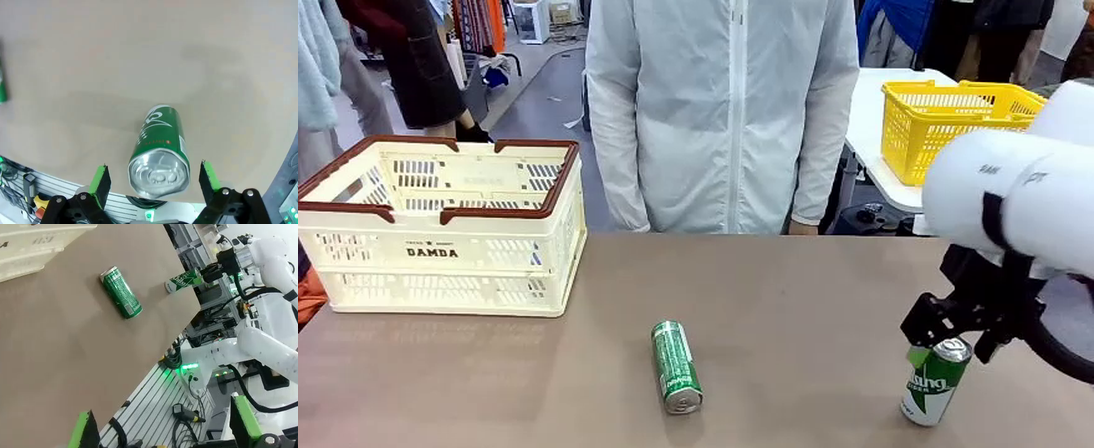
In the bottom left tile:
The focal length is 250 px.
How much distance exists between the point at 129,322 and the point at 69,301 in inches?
9.20

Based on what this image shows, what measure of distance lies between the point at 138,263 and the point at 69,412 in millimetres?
605

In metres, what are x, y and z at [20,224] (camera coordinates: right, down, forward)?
(-0.143, -0.123, 0.235)

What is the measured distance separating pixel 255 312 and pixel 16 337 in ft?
9.553

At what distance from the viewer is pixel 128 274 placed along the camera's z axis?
0.807m

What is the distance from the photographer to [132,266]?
0.845m

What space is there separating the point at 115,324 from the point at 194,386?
56.5 cm

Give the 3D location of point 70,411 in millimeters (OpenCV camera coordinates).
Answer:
(-157, 149, 470)

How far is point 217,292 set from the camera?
2652mm

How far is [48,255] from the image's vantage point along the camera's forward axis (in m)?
0.412

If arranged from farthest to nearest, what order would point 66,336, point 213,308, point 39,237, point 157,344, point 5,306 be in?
point 213,308 → point 157,344 → point 66,336 → point 5,306 → point 39,237

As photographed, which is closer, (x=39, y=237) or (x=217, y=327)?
(x=39, y=237)

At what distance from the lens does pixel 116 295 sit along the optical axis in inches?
25.15

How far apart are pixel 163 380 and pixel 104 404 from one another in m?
0.444

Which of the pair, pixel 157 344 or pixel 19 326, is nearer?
pixel 19 326

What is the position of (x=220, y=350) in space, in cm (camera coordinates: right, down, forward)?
(29.7, 6.1, 102.1)

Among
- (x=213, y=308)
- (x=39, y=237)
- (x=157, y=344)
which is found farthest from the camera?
(x=213, y=308)

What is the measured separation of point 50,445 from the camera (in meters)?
0.391

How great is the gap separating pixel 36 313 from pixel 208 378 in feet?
2.729

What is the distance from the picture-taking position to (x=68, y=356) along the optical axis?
513 mm

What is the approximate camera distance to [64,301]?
0.555 metres

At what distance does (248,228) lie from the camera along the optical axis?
3396mm

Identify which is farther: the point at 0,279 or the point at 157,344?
the point at 157,344
